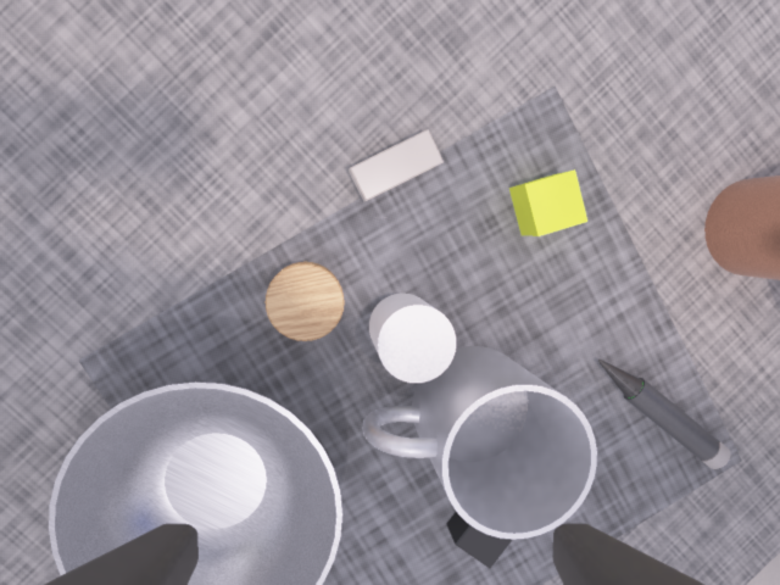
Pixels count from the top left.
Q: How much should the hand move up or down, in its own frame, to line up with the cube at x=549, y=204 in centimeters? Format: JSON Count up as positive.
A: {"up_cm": 7.0}
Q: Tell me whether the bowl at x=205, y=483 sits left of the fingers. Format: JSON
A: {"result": true}
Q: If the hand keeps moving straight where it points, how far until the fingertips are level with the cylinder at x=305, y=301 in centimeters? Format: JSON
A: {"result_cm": 25.2}
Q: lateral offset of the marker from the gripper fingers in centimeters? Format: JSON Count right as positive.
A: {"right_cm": 19.3}
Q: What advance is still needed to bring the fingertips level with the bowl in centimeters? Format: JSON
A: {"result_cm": 26.2}
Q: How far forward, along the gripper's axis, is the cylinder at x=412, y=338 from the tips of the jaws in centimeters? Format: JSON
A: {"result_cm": 21.9}
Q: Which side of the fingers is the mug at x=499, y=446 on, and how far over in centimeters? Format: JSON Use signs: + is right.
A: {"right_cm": 8.1}
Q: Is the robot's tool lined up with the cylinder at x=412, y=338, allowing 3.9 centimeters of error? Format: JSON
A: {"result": true}
